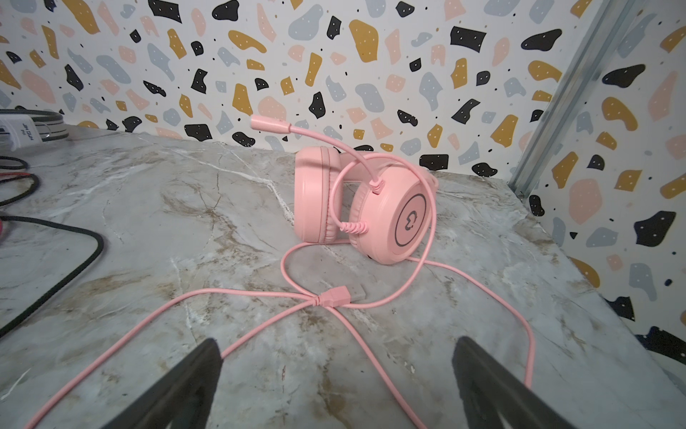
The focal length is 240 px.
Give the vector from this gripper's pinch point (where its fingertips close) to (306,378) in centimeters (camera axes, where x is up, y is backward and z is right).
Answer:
(-6.4, -8.3, -2.2)

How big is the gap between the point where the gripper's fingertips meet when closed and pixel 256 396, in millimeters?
114

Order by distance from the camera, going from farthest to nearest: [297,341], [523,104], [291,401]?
1. [523,104]
2. [297,341]
3. [291,401]

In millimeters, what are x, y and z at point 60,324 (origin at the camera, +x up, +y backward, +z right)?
(-85, -194, -223)

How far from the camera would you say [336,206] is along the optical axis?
210 mm

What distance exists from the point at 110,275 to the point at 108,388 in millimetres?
109

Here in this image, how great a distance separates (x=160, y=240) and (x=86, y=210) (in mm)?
122

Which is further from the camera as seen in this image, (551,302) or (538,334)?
(551,302)

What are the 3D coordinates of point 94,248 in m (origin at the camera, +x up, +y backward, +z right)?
(-0.036, -0.256, -0.258)

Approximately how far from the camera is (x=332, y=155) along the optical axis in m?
0.243

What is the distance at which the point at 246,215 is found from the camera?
318mm

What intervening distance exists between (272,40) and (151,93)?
278 mm

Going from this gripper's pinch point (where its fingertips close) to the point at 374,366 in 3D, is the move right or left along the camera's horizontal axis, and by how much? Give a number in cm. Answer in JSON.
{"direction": "right", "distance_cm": 3.0}

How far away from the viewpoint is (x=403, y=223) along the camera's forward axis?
225 millimetres

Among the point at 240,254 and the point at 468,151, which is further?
the point at 468,151

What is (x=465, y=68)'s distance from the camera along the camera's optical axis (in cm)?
39.9

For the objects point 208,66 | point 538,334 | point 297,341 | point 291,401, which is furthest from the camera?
point 208,66

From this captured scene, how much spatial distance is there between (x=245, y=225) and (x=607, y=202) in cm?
48.1

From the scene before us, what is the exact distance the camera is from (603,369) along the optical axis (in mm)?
199

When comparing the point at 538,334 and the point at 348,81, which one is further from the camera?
the point at 348,81

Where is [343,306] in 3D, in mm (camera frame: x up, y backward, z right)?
(-82, -223, 5)

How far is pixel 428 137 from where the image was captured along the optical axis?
46.4cm

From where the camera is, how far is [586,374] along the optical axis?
0.195m

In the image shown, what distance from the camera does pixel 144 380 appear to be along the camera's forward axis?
0.169 m

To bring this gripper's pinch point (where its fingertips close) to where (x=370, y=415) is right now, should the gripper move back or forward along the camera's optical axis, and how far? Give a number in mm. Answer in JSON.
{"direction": "forward", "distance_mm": 69}

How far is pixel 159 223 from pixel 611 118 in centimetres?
61.2

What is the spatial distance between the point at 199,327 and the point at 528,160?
1.839ft
